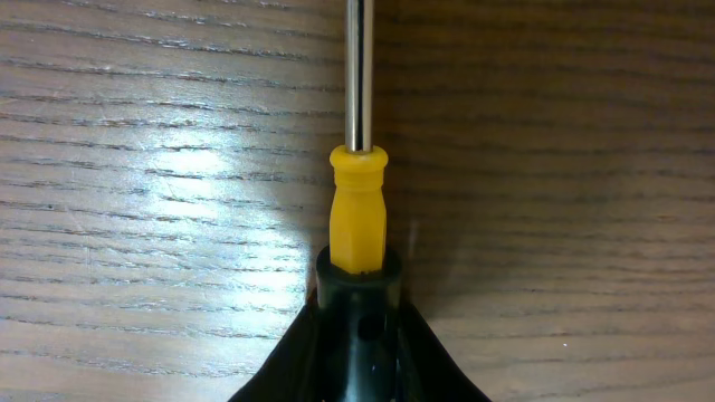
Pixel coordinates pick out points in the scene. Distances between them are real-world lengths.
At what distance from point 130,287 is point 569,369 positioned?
0.126m

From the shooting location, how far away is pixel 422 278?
91mm

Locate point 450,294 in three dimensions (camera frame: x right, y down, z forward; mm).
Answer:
(25, 24, 93)

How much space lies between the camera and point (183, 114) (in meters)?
0.072

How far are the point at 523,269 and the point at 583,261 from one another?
0.048 ft

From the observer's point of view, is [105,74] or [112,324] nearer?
[105,74]

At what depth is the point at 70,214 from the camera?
0.083 metres

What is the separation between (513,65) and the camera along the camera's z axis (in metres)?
0.067

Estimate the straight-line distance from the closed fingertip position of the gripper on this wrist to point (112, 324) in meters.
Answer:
0.067

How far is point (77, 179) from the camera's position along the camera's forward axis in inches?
3.08

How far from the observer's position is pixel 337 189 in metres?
0.070

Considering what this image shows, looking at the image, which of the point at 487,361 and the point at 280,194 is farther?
the point at 487,361

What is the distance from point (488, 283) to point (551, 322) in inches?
0.95

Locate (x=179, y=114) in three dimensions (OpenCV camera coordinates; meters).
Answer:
(-0.035, -0.017, 0.072)

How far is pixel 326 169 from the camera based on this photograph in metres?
0.077

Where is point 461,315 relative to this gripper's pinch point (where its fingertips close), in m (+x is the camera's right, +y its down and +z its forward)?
(0.029, -0.004, 0.002)

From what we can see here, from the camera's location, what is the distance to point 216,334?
0.330 feet

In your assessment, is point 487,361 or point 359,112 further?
point 487,361

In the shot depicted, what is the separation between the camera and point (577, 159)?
0.076m

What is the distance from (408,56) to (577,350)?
0.096 metres

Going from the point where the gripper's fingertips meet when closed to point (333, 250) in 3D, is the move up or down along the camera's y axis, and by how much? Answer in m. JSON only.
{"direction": "up", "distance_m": 0.024}

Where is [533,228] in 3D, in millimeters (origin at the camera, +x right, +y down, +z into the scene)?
(42, 7, 84)

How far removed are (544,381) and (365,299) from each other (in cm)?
7.6

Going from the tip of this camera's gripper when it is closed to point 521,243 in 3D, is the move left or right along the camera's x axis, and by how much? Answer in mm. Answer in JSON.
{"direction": "right", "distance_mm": 40}
